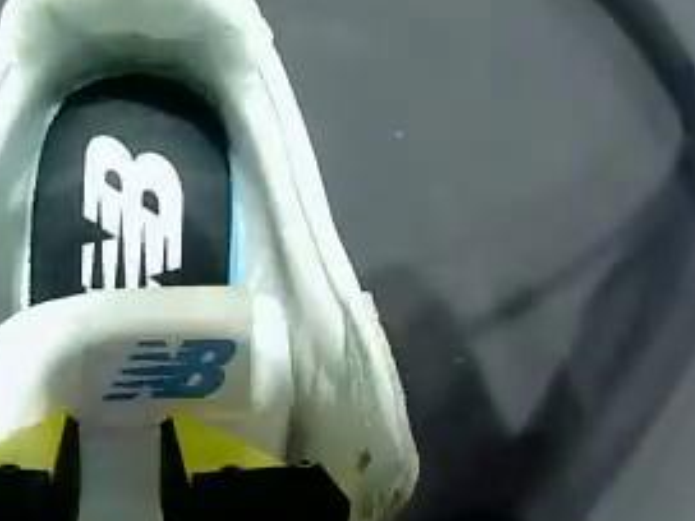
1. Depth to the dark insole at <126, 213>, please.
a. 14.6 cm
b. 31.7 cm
a
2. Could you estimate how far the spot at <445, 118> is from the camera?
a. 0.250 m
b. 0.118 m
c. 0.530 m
a
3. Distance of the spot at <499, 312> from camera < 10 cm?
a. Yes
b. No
b
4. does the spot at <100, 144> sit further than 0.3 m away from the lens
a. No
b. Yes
a
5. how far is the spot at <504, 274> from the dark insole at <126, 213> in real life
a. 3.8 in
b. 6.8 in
b
